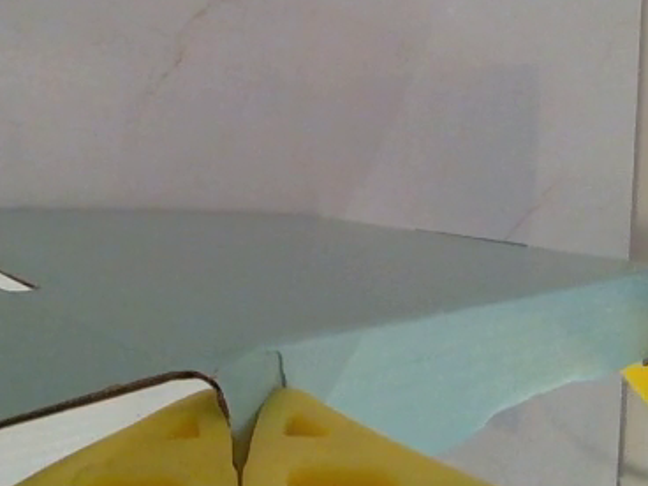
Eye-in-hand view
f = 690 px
The spot at pixel (171,103) lies at roughly 244 mm from the camera.
Relative to the camera, the spot at pixel (525,414) sits at a depth of 518 mm.
The spot at pixel (243,108) sits 273 mm from the camera.
The distance between the lens and the spot at pixel (523,277) is 180 mm.
The nearer to the camera, of the spot at pixel (30,113) and the spot at pixel (256,347), is the spot at pixel (256,347).
The estimated depth of the spot at pixel (111,228) from the camera is 192 mm.
The distance of the spot at pixel (171,103) from the spot at pixel (523,277) is about 135 mm.
